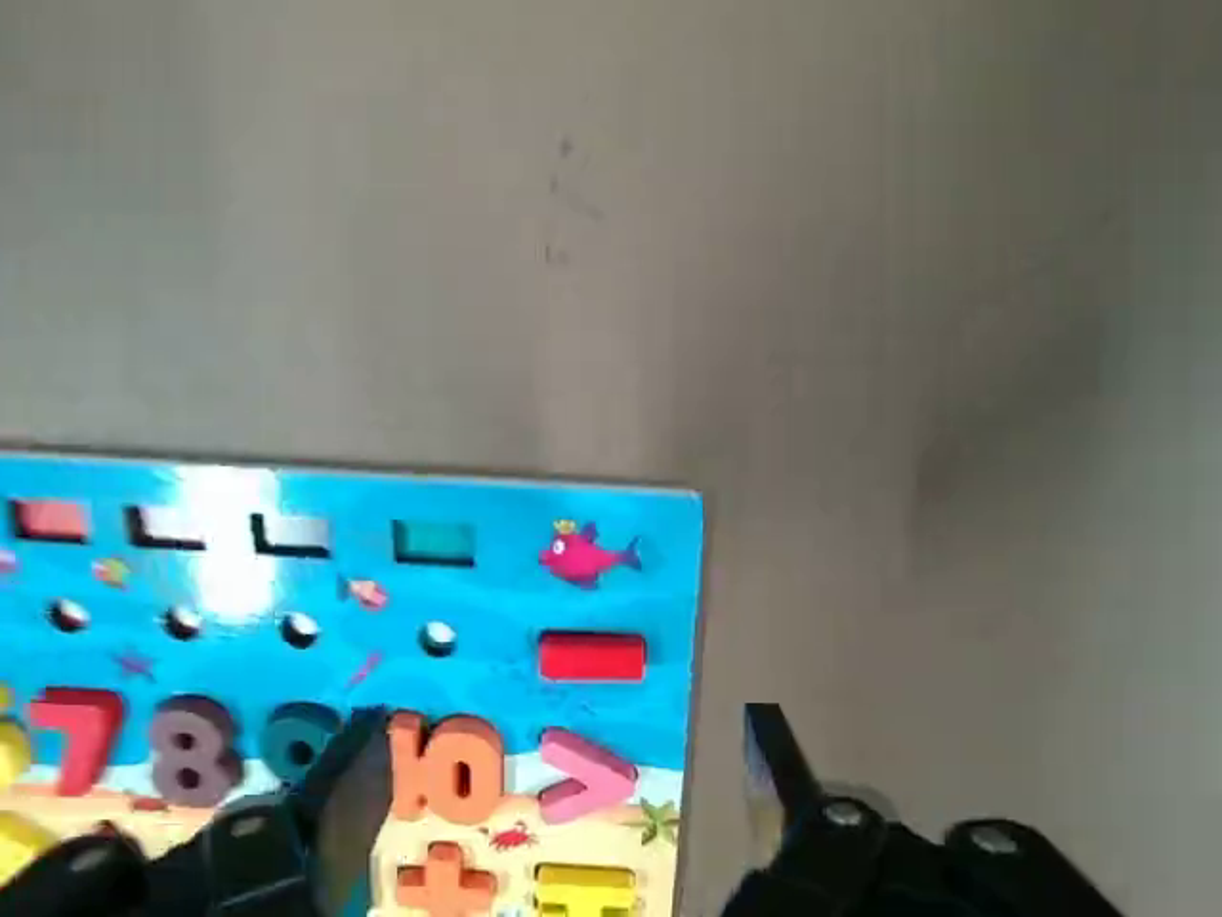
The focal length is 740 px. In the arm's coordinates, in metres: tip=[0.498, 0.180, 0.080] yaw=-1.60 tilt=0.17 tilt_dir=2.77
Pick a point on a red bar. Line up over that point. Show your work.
Red bar: pixel (594, 660)
Where the gripper would land: (599, 578)
Error right in the picture ≈ -0.001 m
Error up in the picture ≈ -0.024 m
Picture right, in the arm's axes = (cos(yaw), sin(yaw)) = (cos(-1.60), sin(-1.60)) = (-0.029, -1.000)
Picture up, in the arm's axes = (-sin(yaw), cos(yaw)) = (1.000, -0.029)
Move = error right · picture right + error up · picture up = -0.001 · (-0.029, -1.000) + (-0.024) · (1.000, -0.029) = (-0.024, 0.002) m
New position = tip + move = (0.498, 0.180) + (-0.024, 0.002) = (0.474, 0.182) m
Length of the move = √((-0.024)² + 0.002²) = 0.024 m
Lined up before the move (within 0.02 m)? 0.024 ≥ 0.02, so no
